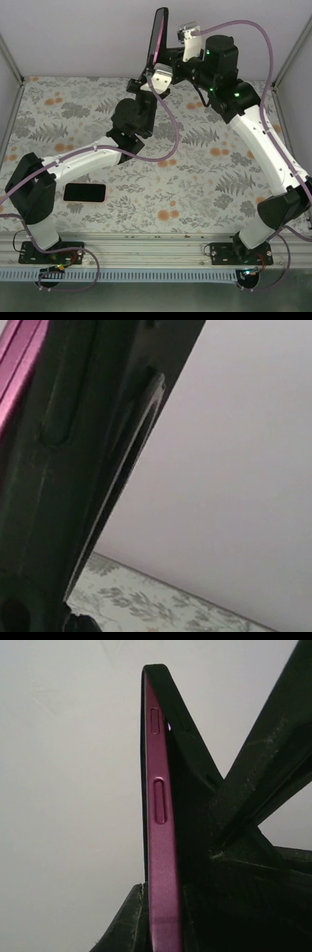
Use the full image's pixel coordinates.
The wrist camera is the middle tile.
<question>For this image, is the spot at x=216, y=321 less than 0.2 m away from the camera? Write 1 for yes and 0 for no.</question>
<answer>0</answer>
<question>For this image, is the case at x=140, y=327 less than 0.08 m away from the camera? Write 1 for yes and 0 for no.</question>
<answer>1</answer>
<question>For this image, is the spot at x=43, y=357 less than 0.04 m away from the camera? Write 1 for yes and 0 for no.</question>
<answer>0</answer>
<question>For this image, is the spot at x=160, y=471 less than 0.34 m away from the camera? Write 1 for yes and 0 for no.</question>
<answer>0</answer>
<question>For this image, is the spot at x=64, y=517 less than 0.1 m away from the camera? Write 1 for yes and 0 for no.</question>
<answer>1</answer>
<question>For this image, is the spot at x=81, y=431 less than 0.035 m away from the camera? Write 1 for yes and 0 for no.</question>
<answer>0</answer>
